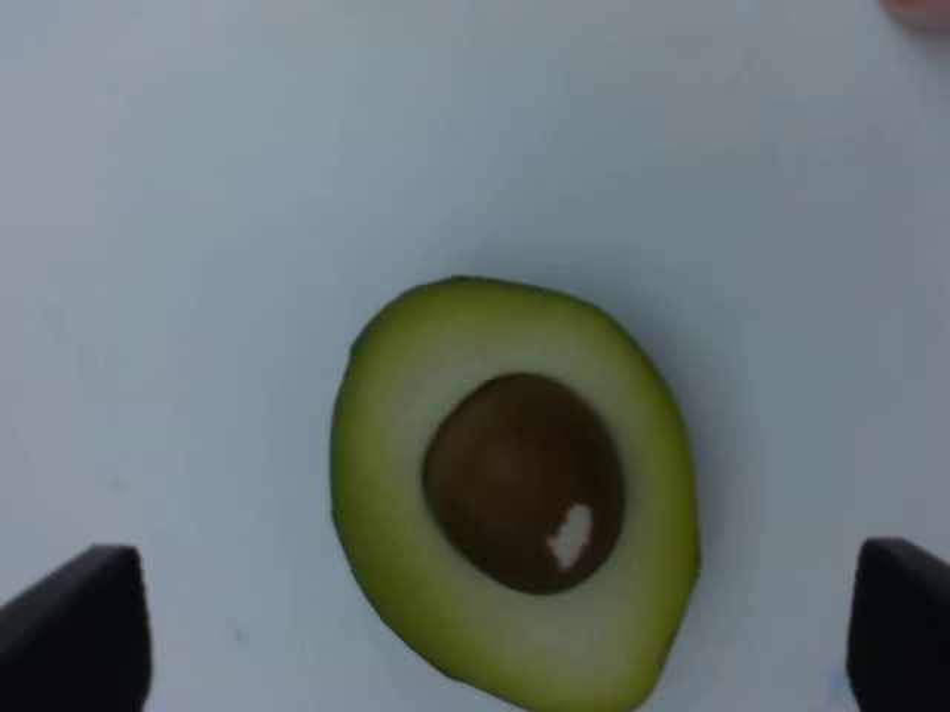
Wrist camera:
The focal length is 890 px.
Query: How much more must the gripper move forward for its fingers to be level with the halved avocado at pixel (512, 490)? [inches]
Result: 1.4 inches
